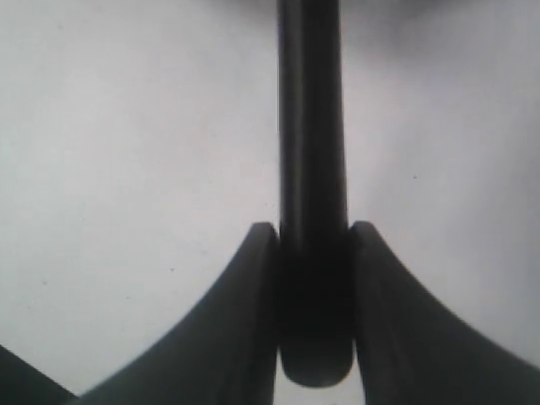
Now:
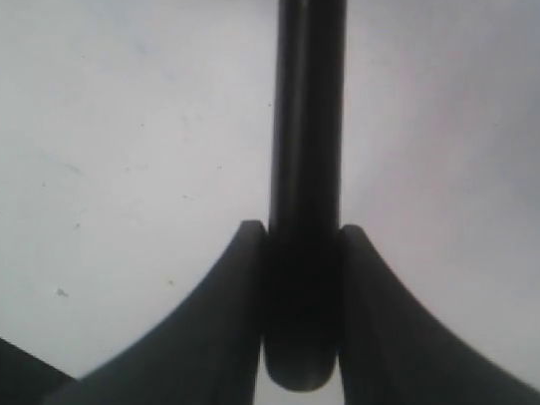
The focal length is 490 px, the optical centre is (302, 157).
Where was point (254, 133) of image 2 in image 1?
[400, 204]
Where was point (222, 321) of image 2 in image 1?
on the gripper
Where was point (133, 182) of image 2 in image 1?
hidden
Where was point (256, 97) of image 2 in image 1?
[405, 163]
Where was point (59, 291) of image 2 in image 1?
hidden
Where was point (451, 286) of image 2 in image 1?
out of view
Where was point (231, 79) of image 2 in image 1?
[377, 142]
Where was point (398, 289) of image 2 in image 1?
on the gripper
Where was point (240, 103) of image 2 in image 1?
[386, 169]
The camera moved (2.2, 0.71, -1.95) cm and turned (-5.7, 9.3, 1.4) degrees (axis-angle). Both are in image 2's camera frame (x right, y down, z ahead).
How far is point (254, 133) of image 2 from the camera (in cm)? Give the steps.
In image 1: (400, 204)
Lens distortion: small
With the camera's turn undone = (400, 204) rotated by (5.7, -9.3, -1.4) degrees = (319, 153)
Shift in x = 319 - 254 = 65 px
Pixels from centre = 319 - 302 = 17 px
Depth = (focal length * move right - pixels from centre * move ahead) / shift = (490 * 2.2 - 17 * (-1.95)) / 65 = (1078 - (-33.15)) / 65 = 1111.15 / 65 = 17.1 cm
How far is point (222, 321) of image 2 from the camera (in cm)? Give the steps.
In image 1: it moves with the camera, so can't triangulate
Depth ≈ 7.7 cm
